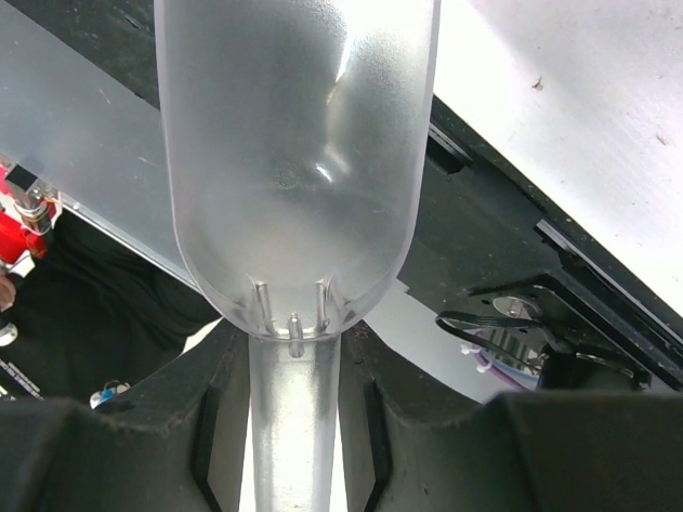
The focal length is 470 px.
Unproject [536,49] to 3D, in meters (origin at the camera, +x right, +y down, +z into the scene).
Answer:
(0.071, -0.076, 0.177)

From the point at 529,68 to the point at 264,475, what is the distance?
17.1 cm

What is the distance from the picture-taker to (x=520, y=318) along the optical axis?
0.353 m

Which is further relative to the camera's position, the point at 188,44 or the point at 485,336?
the point at 485,336

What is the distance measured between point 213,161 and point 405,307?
34.2 cm

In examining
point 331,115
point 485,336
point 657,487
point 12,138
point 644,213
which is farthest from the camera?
point 12,138

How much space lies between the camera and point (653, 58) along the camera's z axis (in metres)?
0.164

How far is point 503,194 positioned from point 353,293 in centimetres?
16.5

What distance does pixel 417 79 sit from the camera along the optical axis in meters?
0.105

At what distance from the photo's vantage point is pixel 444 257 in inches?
13.02

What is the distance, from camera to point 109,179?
48.7 centimetres

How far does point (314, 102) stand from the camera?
99 mm

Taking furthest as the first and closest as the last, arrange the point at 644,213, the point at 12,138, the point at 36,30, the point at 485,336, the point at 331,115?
the point at 12,138 → the point at 485,336 → the point at 36,30 → the point at 644,213 → the point at 331,115

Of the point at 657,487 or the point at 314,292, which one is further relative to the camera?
the point at 314,292

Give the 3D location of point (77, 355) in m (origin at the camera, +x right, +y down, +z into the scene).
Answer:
(-0.550, 0.208, 0.932)

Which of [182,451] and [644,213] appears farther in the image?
[644,213]

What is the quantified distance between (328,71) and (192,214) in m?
0.044

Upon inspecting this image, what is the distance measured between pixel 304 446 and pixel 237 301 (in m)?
0.044

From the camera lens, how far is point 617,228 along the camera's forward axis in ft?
0.777

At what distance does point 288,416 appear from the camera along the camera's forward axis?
0.121 m

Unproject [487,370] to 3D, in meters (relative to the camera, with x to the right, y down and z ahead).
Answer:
(0.138, 0.109, 0.457)

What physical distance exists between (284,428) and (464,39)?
0.515ft

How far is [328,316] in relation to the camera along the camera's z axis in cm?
11.5
